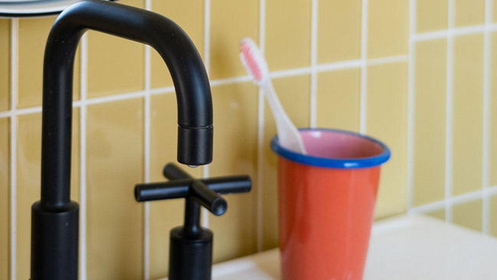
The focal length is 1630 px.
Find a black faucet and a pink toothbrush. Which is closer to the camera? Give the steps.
Black faucet: at (56, 172), depth: about 91.9 cm
Pink toothbrush: at (270, 95), depth: about 104.5 cm
Compare the depths: 91.9 < 104.5
Closer to the camera: black faucet
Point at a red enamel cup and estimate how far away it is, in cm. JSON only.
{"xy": [327, 209], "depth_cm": 102.0}
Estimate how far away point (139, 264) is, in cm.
105.2
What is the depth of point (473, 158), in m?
1.295
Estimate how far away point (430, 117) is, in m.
1.258
